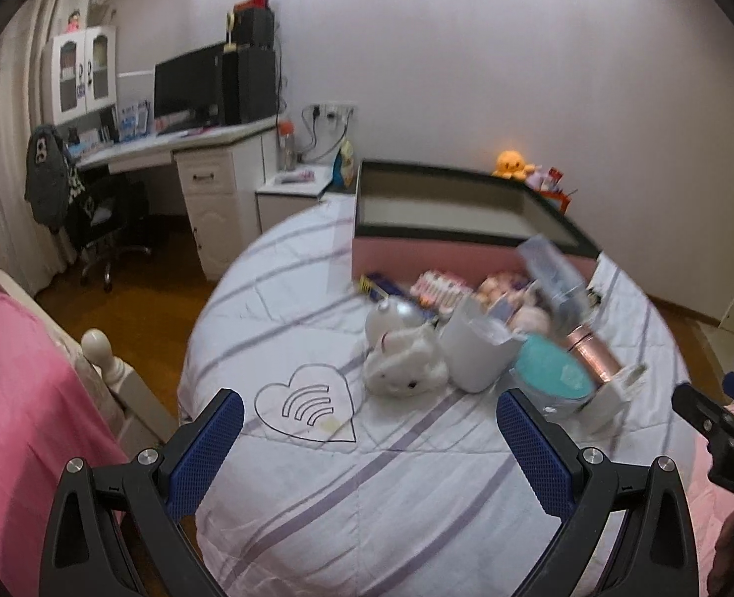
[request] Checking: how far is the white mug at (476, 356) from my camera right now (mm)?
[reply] ~187 mm
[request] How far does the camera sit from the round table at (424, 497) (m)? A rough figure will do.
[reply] ~0.14 m
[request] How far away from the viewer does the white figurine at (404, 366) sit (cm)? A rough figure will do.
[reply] ~18 cm
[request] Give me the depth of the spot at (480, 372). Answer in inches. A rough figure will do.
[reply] ~7 in
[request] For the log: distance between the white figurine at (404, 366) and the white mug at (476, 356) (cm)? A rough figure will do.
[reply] ~5 cm
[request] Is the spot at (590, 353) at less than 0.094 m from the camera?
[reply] no
